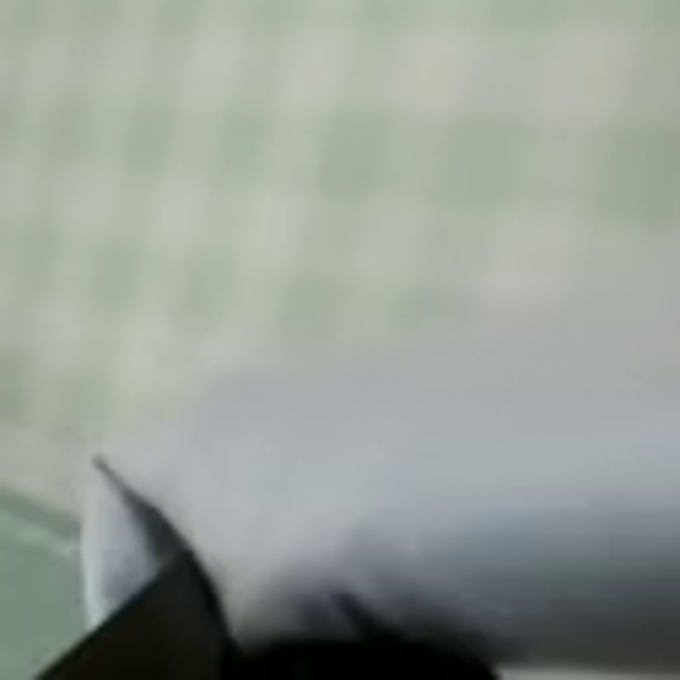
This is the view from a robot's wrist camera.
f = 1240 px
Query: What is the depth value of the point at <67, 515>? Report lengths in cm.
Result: 72.4 cm
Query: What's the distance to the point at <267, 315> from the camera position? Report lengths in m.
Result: 0.638 m
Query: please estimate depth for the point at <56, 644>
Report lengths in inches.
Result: 28.2 in
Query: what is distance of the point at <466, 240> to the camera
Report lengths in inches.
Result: 22.0 in
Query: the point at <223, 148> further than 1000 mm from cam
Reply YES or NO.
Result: NO
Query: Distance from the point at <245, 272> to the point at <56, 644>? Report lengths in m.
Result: 0.251 m
